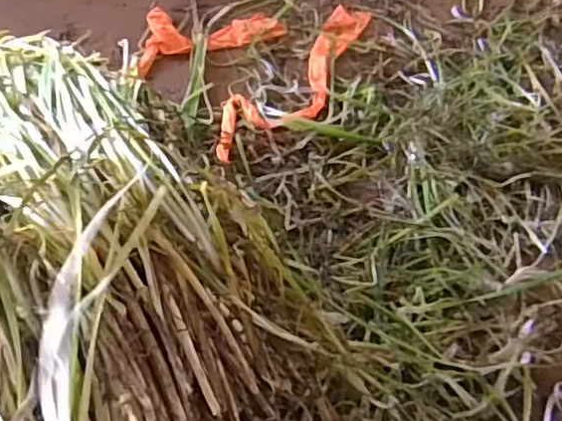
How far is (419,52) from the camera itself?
1.195m

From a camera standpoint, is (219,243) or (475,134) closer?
(219,243)

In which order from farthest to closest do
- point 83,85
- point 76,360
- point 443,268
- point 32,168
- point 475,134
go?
point 475,134 → point 443,268 → point 83,85 → point 32,168 → point 76,360

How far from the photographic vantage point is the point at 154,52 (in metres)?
1.117

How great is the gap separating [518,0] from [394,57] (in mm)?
361

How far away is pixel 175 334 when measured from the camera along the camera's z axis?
482 mm

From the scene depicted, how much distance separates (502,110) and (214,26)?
0.553 m

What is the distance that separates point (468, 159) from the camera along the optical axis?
103.1 centimetres

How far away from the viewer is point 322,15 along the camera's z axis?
1227 millimetres

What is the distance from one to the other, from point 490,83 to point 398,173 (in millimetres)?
304

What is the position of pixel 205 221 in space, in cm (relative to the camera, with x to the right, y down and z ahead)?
(-6.5, 0.9, 52.9)

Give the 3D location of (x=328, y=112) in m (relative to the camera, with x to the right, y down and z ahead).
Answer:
(0.085, -0.173, 1.095)

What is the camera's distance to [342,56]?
116.9 cm

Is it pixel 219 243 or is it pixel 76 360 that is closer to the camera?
pixel 76 360

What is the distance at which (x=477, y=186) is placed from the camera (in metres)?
1.029

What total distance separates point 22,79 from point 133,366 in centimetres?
33.6

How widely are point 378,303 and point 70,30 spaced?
2.400 ft

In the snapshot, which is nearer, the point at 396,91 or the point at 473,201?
the point at 473,201

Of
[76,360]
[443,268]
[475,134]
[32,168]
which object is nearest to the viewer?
[76,360]

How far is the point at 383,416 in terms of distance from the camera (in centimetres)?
75.8

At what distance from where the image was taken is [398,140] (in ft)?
3.439

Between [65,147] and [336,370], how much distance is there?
37.1 centimetres

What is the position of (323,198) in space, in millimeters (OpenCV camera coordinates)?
(68, -19, 983)
